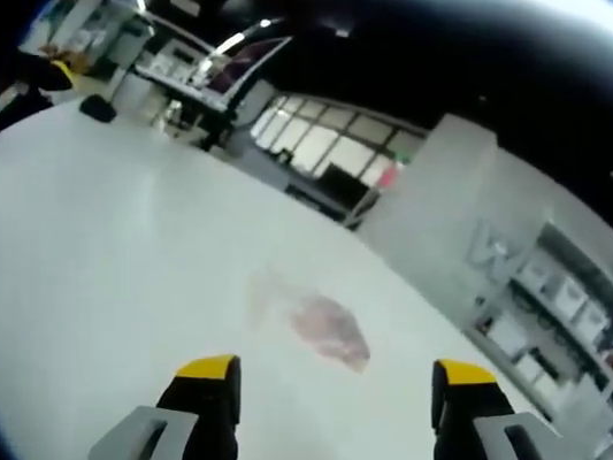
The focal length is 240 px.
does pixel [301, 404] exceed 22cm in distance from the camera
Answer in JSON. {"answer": false}
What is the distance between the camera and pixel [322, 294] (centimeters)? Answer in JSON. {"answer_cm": 31.6}
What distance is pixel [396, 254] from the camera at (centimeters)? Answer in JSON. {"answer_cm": 256.8}
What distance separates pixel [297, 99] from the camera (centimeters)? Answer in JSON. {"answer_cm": 543.9}
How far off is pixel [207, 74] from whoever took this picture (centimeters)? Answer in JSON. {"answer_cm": 466.0}
